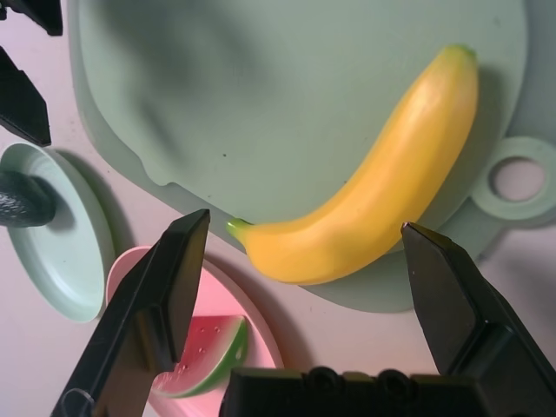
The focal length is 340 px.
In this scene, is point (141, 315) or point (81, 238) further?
point (81, 238)

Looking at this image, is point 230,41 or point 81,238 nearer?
point 230,41

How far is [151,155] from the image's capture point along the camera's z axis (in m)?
0.27

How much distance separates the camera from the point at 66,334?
0.43m

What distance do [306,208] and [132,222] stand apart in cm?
17.7

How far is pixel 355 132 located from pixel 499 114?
64mm

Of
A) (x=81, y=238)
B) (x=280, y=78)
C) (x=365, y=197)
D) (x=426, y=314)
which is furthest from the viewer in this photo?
(x=81, y=238)

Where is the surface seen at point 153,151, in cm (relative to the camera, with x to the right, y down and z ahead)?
(-9.7, -4.6, 26.9)

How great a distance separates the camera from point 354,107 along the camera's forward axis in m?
0.18

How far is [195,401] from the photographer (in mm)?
305

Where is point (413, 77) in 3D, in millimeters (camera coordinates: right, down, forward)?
(62, -61, 157)

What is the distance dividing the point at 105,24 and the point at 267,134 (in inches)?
6.57

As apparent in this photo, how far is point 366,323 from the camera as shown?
0.675 feet

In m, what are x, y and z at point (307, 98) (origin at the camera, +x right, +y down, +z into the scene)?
(0.017, -0.062, 0.189)

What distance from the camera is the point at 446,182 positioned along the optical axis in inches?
6.36

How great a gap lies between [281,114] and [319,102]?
0.03 metres

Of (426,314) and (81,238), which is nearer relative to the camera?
(426,314)

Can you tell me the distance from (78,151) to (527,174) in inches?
13.68

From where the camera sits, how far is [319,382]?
0.200 ft

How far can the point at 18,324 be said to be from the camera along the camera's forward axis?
20.33 inches

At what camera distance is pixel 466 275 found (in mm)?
89

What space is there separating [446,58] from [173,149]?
0.20 m

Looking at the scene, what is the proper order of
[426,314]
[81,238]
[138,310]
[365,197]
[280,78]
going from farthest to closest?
[81,238], [280,78], [365,197], [426,314], [138,310]
